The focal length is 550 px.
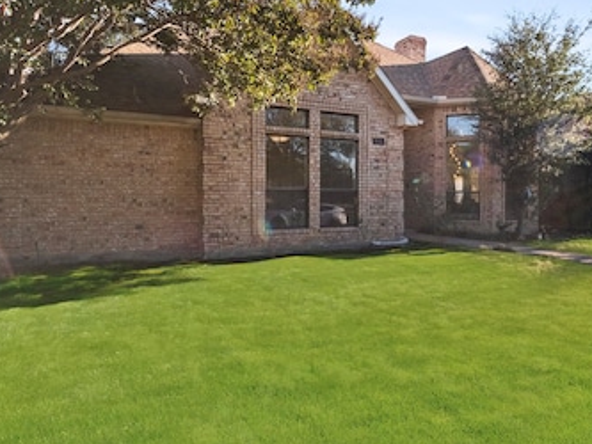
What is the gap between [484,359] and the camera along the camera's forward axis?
5110 millimetres

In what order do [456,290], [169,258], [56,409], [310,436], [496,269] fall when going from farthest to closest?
[169,258], [496,269], [456,290], [56,409], [310,436]

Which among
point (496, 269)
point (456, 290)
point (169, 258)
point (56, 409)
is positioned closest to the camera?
point (56, 409)

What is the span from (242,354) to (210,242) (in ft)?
24.2

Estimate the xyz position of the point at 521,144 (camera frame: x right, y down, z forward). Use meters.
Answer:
(6.45, -2.21, 14.85)

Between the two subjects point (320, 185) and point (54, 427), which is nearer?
point (54, 427)

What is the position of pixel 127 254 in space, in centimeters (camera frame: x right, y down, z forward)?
(-371, 71, 1281)

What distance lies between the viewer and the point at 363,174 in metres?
14.5

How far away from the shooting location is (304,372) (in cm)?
503

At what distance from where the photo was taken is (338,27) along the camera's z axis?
9.98 meters

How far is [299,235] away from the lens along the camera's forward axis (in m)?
13.9

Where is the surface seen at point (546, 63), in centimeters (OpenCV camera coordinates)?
(702, -446, 1441)

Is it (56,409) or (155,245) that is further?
(155,245)

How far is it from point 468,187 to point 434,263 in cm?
662

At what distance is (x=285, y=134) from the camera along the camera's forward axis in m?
13.5

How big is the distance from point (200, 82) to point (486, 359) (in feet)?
34.6

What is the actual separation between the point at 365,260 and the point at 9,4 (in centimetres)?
778

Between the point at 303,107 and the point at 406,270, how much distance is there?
545 centimetres

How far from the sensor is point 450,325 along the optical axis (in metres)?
6.39

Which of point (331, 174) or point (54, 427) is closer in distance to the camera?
point (54, 427)

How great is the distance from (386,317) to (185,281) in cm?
436

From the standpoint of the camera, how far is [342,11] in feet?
32.5

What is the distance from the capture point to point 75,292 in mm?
9400
